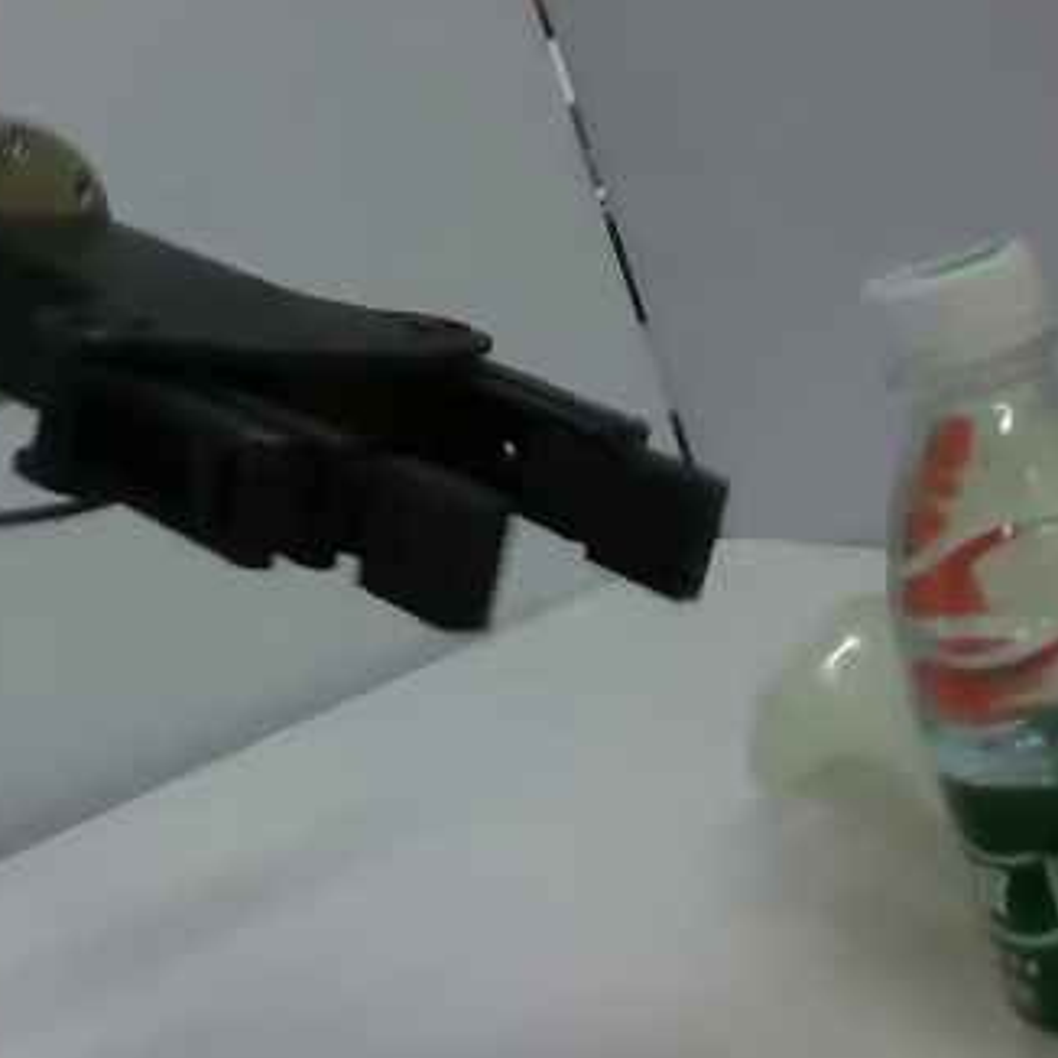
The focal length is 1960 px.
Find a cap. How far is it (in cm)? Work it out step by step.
Position in the image: (965, 306)
Edges: (891, 329), (1040, 284)
Size in pixels = √((1040 − 891)² + (329 − 284)²) = 156 px
True size ≈ 2.8 cm
Distance from the camera = focal length × true size / size in pixels = 1960 × 2.8 / 156 = 35.2 cm
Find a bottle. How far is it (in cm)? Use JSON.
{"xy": [1053, 595], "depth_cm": 36.5}
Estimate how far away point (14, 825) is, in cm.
88.3
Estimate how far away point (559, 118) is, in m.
0.94
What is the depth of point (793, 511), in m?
0.90
